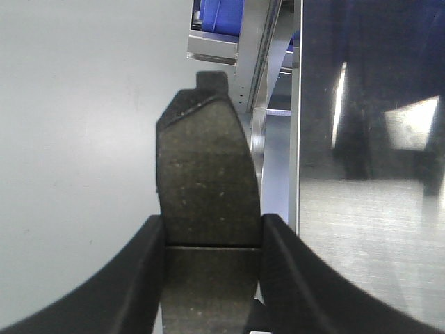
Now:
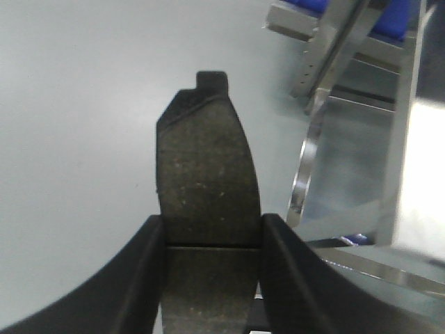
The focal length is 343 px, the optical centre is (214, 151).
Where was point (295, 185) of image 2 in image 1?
hidden
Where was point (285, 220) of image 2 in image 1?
hidden
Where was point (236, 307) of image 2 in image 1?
moved
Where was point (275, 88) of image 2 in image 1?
hidden
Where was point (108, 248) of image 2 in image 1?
hidden
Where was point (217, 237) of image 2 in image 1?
moved
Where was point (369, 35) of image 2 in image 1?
[292, 48]
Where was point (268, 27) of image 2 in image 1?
[193, 56]
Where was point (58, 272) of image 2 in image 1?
out of view
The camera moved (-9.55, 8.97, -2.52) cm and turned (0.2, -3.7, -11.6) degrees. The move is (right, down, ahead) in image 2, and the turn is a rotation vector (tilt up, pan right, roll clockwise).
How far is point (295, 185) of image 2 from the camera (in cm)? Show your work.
In image 1: hidden, so can't triangulate
Estimated depth ≈ 97.2 cm
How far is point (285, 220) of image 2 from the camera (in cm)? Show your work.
In image 1: hidden, so can't triangulate
Estimated depth ≈ 103.1 cm
